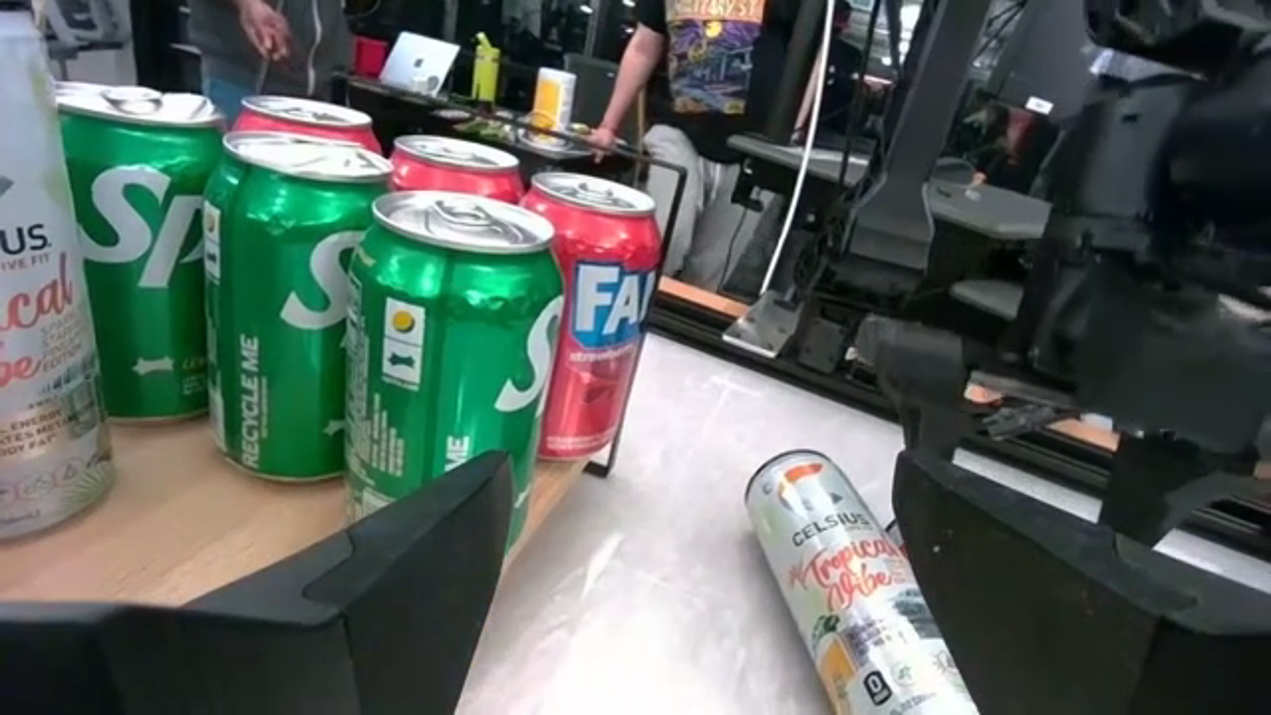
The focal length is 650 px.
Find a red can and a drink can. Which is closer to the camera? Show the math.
Red can: at (606, 247), depth ~ 25.4 cm
Drink can: at (292, 215), depth ~ 20.1 cm
Depths: 20.1 < 25.4
Closer to the camera: drink can
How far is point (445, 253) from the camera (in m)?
0.178
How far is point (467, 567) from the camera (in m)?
0.086
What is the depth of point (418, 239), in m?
0.175
